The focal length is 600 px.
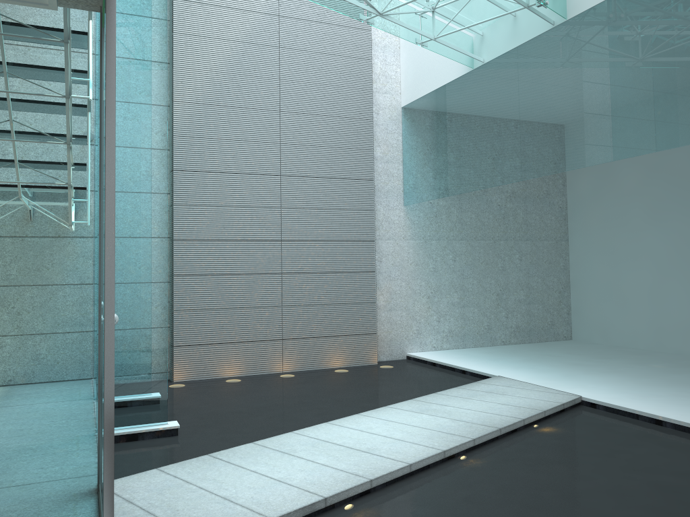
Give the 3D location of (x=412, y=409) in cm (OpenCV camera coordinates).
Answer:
(43, 109, 380)

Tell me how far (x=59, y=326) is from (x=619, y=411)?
4.33 metres

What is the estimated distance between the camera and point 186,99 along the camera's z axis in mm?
5370

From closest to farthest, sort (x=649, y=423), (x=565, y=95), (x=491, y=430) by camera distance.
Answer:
(x=491, y=430) → (x=649, y=423) → (x=565, y=95)

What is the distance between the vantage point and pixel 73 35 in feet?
10.9

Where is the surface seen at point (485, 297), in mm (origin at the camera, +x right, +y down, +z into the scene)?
(1595, 675, 6778)

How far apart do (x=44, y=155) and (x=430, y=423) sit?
386 cm

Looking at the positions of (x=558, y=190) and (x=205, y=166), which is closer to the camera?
(x=205, y=166)

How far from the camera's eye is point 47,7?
2459 millimetres

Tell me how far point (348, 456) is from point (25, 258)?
3.48 m

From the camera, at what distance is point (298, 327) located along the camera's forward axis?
5.67 m

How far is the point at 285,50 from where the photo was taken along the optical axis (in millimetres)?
5787

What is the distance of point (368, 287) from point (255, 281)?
1160mm

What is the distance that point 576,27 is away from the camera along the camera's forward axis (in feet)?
13.7

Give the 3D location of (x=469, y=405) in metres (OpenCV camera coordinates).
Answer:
(0.81, 1.09, 3.88)

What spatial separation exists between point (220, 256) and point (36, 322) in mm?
1592

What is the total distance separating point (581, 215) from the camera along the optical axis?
7.13 metres

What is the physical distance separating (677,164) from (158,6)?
5090 millimetres

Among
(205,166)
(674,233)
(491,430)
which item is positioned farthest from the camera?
(674,233)

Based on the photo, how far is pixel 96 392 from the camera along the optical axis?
10.9ft

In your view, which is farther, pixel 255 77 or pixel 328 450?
pixel 255 77

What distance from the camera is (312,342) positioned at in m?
5.73

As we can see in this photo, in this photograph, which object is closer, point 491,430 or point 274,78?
point 491,430
